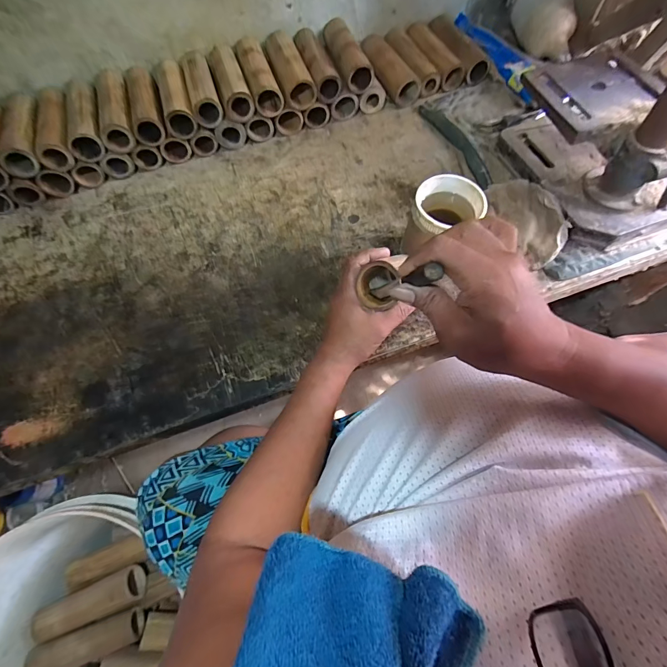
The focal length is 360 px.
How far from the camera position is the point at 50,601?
0.644m

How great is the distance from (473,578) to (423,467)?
0.086m

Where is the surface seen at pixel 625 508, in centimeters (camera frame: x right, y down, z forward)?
(18.5, 11.1, 23.1)

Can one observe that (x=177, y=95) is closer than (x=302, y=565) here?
No

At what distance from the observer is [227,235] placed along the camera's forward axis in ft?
2.108

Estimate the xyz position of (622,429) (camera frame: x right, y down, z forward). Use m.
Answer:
(0.229, 0.076, 0.288)

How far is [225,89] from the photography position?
65.5cm

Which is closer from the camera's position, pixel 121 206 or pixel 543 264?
pixel 543 264

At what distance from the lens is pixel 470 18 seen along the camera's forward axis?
0.804 meters

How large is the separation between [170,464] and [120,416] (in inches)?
5.08

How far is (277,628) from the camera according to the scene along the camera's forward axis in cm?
19.0

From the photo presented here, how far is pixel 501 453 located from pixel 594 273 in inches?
17.05

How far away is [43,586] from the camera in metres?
0.627

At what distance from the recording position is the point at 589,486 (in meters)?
0.246

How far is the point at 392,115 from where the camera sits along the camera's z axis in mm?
762

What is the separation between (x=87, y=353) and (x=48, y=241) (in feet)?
0.815

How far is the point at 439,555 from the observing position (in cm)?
24.6

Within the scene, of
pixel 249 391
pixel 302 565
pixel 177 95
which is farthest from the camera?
pixel 177 95

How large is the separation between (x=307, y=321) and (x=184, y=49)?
0.611m

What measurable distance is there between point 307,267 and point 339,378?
0.252 meters

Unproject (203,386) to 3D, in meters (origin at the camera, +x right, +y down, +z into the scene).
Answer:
(-0.192, 0.078, 0.537)

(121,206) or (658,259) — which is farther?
(121,206)

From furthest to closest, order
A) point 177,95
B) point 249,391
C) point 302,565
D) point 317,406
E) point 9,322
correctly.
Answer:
point 177,95 > point 9,322 > point 249,391 > point 317,406 > point 302,565
